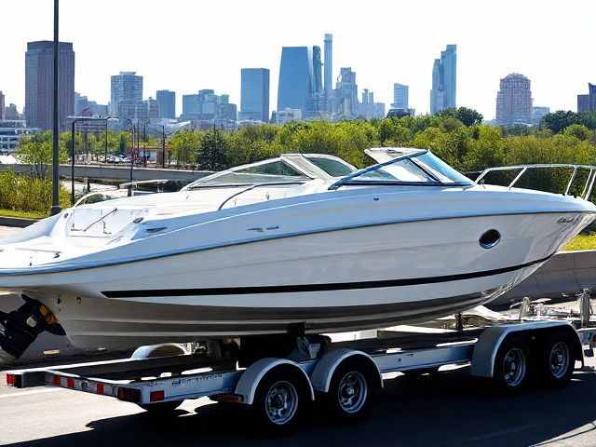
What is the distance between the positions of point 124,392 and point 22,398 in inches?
117

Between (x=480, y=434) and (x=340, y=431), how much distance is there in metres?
1.30

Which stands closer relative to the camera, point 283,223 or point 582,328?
point 283,223

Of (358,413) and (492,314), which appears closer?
(358,413)

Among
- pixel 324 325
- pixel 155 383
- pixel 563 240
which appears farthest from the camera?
pixel 563 240

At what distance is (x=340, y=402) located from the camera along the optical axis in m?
10.4

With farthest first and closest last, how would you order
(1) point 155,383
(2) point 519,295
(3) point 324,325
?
1. (2) point 519,295
2. (3) point 324,325
3. (1) point 155,383

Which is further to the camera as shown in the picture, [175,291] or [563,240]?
[563,240]

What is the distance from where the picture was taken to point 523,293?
70.1 ft

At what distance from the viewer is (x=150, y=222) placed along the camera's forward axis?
993 cm

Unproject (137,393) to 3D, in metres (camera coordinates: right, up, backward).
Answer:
(-1.38, -1.46, -9.27)

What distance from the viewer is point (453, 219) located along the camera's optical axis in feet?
37.9

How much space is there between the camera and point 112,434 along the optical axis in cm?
1016

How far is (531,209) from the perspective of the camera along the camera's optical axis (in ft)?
40.7

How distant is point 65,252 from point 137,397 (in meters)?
1.48

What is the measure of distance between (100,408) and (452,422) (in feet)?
12.0

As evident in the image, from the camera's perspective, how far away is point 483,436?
10.1 meters

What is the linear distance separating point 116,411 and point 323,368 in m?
2.40

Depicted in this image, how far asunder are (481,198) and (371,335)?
252 cm

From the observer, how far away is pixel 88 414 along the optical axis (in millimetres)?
11034

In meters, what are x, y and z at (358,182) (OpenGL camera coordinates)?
(0.64, 0.43, -11.38)

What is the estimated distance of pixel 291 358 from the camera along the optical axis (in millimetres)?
10906

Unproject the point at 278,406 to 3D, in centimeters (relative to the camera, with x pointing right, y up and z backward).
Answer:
(-18, -170, -1005)
